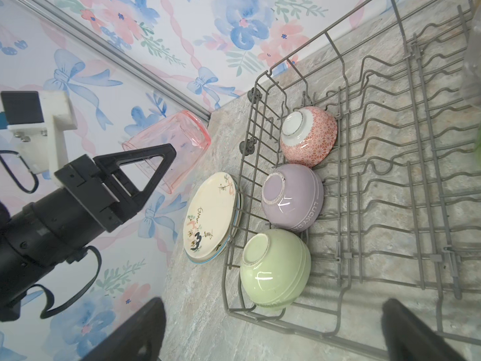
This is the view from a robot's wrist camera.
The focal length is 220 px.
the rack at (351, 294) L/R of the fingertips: right
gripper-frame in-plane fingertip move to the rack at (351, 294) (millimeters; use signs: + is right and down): (108, 174)
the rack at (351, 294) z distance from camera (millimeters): 302
